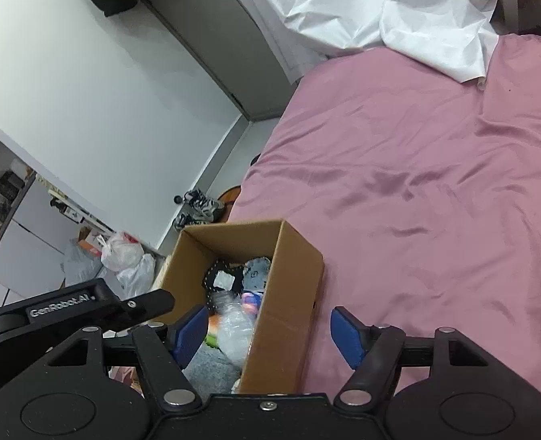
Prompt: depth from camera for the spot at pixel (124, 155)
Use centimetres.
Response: 121 centimetres

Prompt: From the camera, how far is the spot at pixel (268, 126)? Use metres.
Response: 1.58 metres

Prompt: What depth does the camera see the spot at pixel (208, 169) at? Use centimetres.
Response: 153 centimetres

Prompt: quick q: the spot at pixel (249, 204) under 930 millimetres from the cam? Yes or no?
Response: yes

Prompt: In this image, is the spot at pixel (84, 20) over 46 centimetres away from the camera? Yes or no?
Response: yes

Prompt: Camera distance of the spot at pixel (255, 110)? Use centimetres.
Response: 162 centimetres

